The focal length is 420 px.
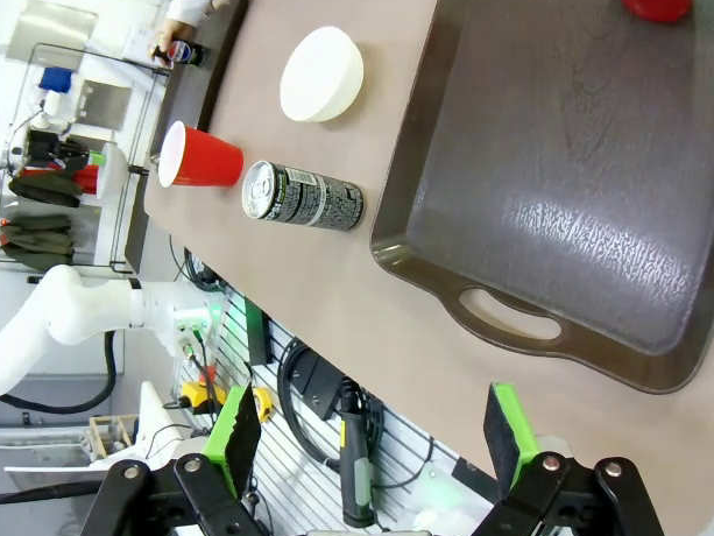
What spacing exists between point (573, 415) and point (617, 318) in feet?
0.252

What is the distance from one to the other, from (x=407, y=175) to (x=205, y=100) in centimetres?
51.7

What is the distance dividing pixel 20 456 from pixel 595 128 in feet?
12.540

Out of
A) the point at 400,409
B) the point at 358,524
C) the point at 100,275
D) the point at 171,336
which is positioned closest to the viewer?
the point at 400,409

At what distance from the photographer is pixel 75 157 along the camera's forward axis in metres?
0.683

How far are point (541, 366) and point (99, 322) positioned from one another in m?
0.848

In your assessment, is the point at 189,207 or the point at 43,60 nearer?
the point at 189,207

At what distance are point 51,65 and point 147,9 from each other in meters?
0.974

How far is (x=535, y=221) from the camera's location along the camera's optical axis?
0.296 meters

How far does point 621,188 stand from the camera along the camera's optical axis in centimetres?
24.9

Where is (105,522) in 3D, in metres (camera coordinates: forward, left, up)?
(0.072, 0.058, -0.058)

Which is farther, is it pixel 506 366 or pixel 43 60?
pixel 43 60

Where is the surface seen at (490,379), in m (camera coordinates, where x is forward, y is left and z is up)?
(0.316, -0.106, -0.088)

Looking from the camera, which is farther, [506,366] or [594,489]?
[506,366]

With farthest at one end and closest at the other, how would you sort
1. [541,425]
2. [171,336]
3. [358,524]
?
[171,336], [358,524], [541,425]

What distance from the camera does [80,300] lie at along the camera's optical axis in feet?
2.469

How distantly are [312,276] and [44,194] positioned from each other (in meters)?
3.557

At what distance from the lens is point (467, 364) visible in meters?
0.333

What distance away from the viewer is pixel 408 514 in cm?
52.6

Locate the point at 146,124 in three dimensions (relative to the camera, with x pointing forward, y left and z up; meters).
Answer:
(3.351, 1.908, 1.301)

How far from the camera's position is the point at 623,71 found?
243mm

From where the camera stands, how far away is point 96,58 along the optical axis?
9.167 feet

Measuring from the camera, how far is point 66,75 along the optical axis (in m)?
2.624
